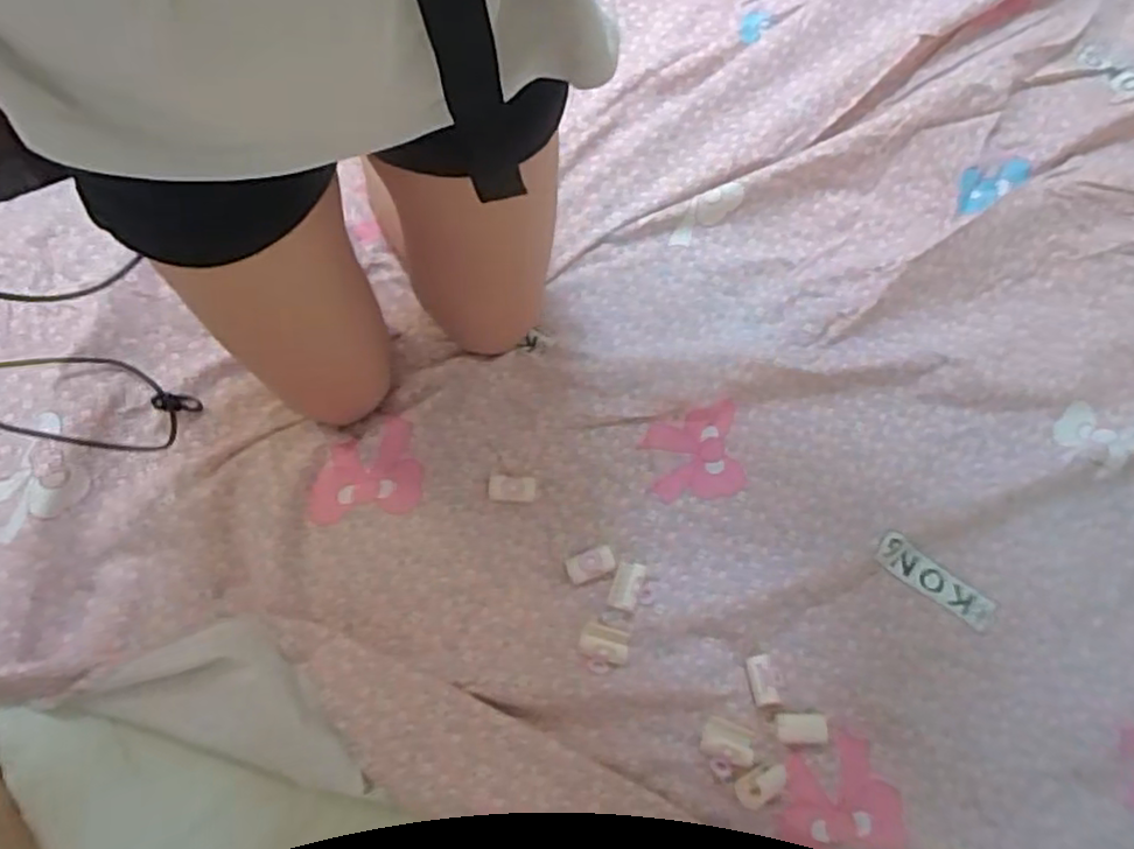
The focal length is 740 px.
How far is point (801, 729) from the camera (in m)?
0.685
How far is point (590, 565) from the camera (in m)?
0.712
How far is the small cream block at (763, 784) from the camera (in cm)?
66.5
